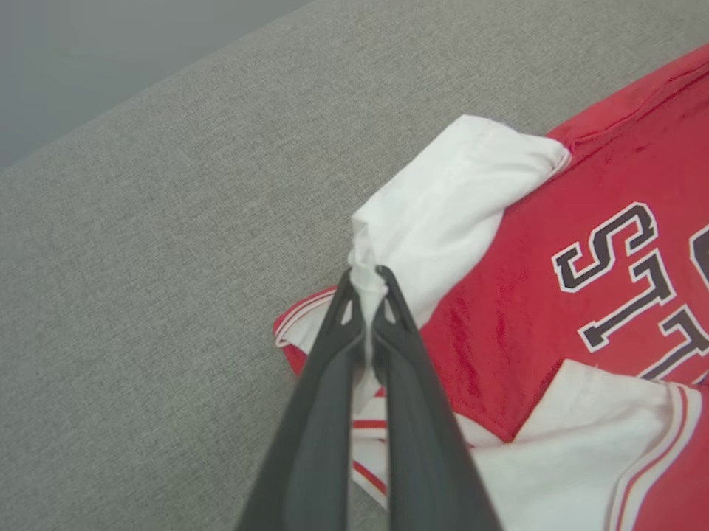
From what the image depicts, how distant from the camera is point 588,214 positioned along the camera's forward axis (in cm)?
20.2

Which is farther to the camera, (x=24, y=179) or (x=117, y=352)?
(x=24, y=179)

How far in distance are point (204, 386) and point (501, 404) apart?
0.15 metres

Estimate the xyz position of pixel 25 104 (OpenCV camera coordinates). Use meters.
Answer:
(-0.391, -0.191, 0.405)

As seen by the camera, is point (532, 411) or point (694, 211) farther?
point (694, 211)

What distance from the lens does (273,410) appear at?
182 mm

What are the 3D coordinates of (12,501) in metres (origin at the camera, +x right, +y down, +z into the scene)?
(-0.175, 0.121, 0.176)

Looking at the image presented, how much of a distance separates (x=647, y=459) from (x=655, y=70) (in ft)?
0.80

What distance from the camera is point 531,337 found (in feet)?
0.61

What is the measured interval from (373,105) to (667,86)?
19.1 cm

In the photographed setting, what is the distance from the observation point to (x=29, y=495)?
176mm

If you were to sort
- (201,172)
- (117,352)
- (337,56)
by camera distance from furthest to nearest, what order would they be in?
1. (337,56)
2. (201,172)
3. (117,352)

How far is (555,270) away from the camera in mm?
194

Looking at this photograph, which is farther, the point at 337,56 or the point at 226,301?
the point at 337,56

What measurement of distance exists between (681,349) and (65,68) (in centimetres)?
61.3

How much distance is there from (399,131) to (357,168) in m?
0.04

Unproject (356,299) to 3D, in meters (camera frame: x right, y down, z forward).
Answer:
(0.001, 0.008, 0.091)

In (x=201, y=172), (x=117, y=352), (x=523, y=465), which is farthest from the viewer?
(x=201, y=172)

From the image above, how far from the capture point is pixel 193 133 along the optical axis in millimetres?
239

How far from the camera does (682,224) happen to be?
198 mm

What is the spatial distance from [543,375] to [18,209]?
337mm

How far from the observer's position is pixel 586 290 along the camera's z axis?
0.19 meters

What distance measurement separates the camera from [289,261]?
20.4 cm
